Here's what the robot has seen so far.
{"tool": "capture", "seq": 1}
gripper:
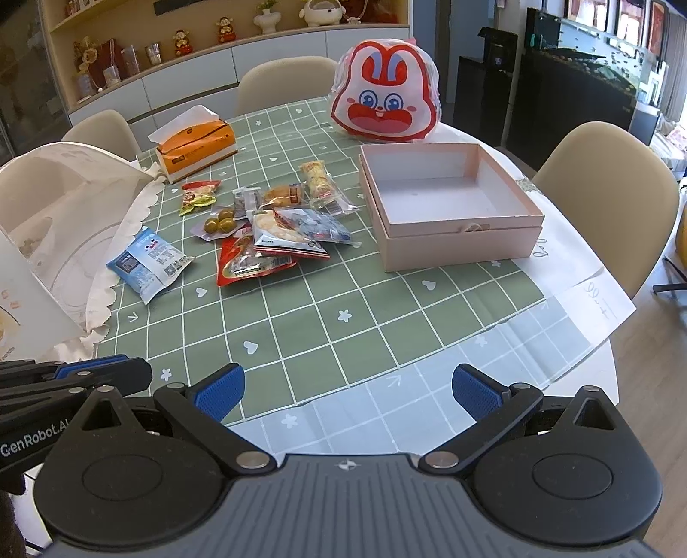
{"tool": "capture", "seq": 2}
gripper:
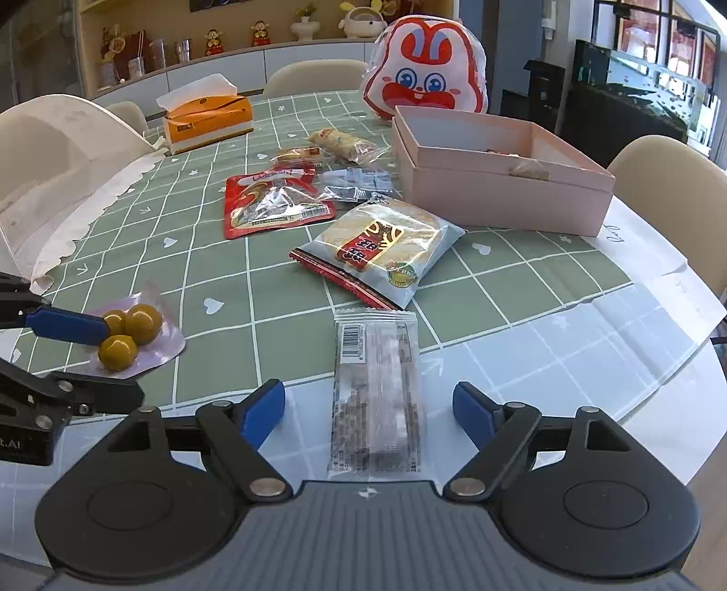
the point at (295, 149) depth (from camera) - 0.35m
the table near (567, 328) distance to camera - 0.20m
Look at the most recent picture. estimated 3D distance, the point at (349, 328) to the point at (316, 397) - 0.04m
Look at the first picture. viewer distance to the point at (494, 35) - 1.62m
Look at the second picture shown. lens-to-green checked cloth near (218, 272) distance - 0.23m
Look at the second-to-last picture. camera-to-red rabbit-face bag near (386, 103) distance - 0.53m
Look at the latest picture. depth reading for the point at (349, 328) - 0.18m
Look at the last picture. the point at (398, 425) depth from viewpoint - 0.14m
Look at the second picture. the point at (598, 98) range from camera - 1.49m
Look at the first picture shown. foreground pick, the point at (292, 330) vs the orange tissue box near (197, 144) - the point at (292, 330)
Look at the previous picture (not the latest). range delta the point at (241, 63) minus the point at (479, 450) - 1.05m
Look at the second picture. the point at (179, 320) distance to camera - 0.20m
